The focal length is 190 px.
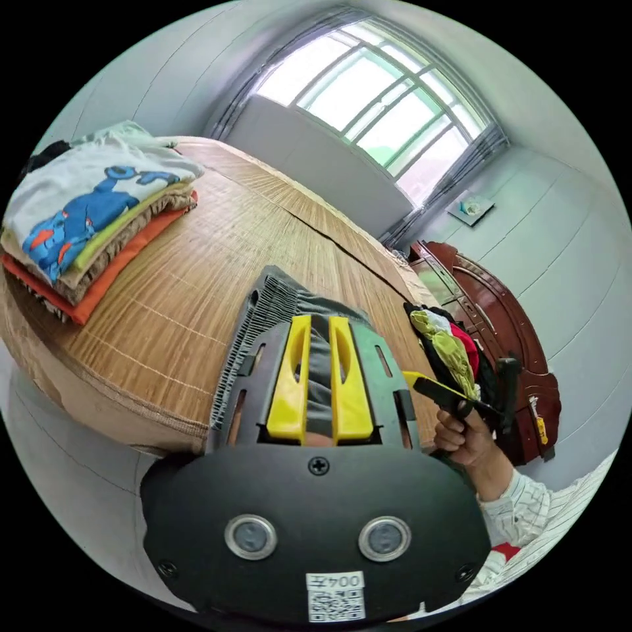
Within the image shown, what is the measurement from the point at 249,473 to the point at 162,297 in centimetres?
28.8

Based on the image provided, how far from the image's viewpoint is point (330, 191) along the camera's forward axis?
2.093 m

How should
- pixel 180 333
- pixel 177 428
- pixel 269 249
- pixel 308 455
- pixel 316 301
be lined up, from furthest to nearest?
pixel 269 249 → pixel 316 301 → pixel 180 333 → pixel 177 428 → pixel 308 455

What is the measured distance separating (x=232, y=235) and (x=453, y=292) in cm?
187.1

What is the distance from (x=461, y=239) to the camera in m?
1.809

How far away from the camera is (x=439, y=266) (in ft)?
5.756

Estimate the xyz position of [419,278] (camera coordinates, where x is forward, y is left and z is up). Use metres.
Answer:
(1.850, -1.138, 0.484)

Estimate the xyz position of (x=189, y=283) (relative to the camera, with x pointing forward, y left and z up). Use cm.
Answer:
(26.6, 21.5, 6.5)

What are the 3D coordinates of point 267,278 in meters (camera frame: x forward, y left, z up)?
(0.350, 0.097, 0.084)

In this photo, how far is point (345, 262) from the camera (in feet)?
2.665

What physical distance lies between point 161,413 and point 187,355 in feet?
0.270

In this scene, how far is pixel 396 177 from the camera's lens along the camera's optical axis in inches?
79.49

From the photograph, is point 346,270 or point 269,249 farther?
point 346,270

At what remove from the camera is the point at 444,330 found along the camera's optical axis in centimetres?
83.1

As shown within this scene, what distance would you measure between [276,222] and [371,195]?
2.247 metres

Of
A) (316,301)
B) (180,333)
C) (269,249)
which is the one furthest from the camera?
(269,249)

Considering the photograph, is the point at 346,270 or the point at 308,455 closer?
the point at 308,455

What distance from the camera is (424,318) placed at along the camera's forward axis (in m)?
0.907

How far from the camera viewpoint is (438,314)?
41.47 inches

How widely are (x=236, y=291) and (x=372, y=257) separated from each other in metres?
1.104

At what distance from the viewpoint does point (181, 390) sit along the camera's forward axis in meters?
0.177

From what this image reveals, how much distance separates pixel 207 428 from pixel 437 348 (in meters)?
0.934

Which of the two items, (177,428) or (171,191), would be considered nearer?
(177,428)
